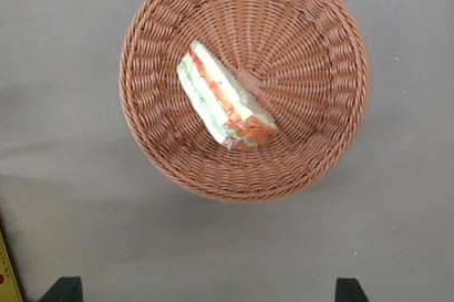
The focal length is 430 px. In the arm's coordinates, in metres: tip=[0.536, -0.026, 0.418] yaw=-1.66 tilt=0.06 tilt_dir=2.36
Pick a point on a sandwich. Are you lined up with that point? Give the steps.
Sandwich: at (223, 95)
Spot straight below the gripper: (242, 136)
Error right in the picture: about -0.020 m
Error up in the picture: about 0.042 m
Picture right, in the arm's axes = (cos(yaw), sin(yaw)) = (cos(-1.66), sin(-1.66)) = (-0.089, -0.996)
Picture up, in the arm's axes = (-sin(yaw), cos(yaw)) = (0.996, -0.089)
Move = error right * picture right + error up * picture up = -0.020 * (-0.089, -0.996) + 0.042 * (0.996, -0.089) = (0.044, 0.016) m
Target = tip + move = (0.536, -0.026) + (0.044, 0.016) = (0.580, -0.010) m
Length of the move = sqrt(0.044^2 + 0.016^2) = 0.047 m
Lined up (within 0.02 m)? 0.047 >= 0.02, so no
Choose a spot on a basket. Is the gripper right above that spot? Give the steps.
Basket: at (245, 75)
Spot straight below the gripper: (242, 136)
Error right in the picture: about 0.001 m
Error up in the picture: about 0.059 m
Picture right, in the arm's axes = (cos(yaw), sin(yaw)) = (cos(-1.66), sin(-1.66)) = (-0.089, -0.996)
Picture up, in the arm's axes = (-sin(yaw), cos(yaw)) = (0.996, -0.089)
Move = error right * picture right + error up * picture up = 0.001 * (-0.089, -0.996) + 0.059 * (0.996, -0.089) = (0.059, -0.006) m
Target = tip + move = (0.536, -0.026) + (0.059, -0.006) = (0.595, -0.032) m
Length of the move = sqrt(0.059^2 + (-0.006)^2) = 0.059 m
Lined up (within 0.02 m)? 0.059 >= 0.02, so no
